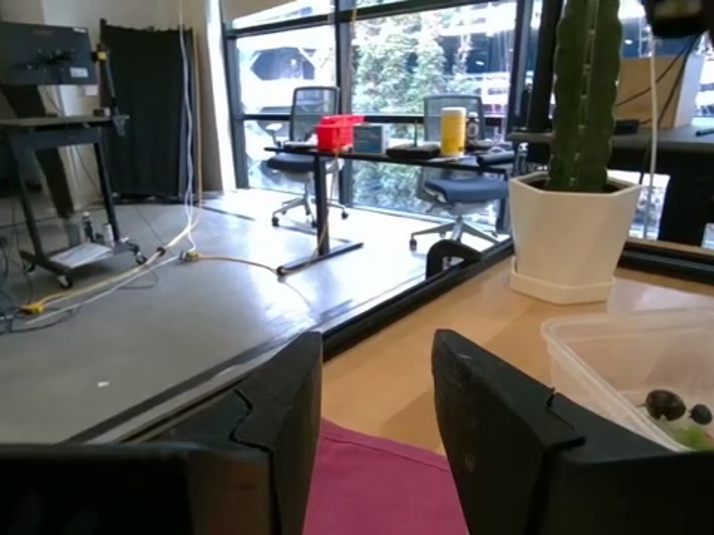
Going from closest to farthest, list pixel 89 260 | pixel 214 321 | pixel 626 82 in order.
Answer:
pixel 626 82, pixel 214 321, pixel 89 260

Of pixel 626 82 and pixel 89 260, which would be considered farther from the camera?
pixel 89 260

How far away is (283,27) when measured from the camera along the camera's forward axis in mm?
3885

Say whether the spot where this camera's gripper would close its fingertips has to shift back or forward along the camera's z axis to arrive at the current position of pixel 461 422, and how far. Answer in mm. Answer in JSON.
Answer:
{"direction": "back", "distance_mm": 23}

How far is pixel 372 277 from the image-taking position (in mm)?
2735

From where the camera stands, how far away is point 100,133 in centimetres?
260.7

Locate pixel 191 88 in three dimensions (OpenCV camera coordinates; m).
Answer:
(-1.314, -1.416, 3.748)

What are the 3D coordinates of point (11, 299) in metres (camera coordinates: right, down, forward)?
(-1.745, 0.161, 2.330)

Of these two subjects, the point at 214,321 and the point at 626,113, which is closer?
the point at 626,113

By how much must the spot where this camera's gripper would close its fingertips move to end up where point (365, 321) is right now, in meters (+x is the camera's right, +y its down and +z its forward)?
(0.002, 0.035, 0.379)

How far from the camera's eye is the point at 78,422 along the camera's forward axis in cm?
154.0

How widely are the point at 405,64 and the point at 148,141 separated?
2.08 meters

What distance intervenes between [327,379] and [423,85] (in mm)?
3464

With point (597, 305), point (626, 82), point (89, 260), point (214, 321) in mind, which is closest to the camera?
point (597, 305)

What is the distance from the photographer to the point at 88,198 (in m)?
3.71

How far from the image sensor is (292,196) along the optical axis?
169.36 inches

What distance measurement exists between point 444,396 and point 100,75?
3418 mm

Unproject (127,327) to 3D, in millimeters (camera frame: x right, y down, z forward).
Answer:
(-1059, 277, 2160)

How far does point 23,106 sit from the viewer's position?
2604 mm

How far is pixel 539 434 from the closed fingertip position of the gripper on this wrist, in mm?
50

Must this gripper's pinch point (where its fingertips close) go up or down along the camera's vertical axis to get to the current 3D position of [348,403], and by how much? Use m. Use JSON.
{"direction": "down", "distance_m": 0.085}

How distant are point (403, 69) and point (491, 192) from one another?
135.0cm

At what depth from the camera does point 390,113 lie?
3.70 metres

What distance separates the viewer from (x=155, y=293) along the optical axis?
8.278ft

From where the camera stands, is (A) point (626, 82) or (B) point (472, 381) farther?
(A) point (626, 82)

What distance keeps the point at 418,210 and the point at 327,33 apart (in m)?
1.54

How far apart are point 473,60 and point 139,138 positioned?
259.7cm
